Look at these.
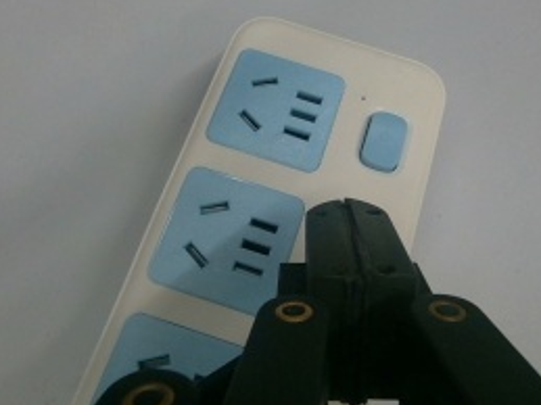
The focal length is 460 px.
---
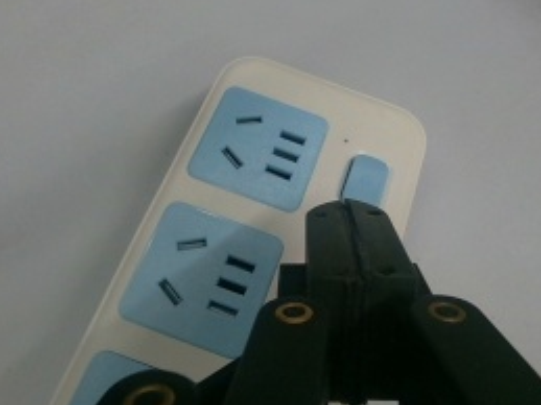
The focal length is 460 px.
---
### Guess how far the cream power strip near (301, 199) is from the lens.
0.132 metres

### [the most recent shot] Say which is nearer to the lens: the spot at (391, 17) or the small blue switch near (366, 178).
the small blue switch near (366, 178)

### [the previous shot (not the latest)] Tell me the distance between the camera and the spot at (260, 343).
0.064 metres

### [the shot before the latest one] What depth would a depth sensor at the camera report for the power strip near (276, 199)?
0.127 metres

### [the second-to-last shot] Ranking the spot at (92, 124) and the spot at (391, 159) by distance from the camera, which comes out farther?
the spot at (92, 124)

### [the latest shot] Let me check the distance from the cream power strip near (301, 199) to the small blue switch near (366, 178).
0.021 metres

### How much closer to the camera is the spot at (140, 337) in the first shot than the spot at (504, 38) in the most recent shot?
0.082 metres

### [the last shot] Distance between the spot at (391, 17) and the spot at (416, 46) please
0.018 metres

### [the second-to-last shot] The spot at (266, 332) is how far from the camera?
0.067 metres

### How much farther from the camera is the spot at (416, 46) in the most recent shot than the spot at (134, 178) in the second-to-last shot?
0.031 metres

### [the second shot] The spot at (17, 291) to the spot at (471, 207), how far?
0.159 metres

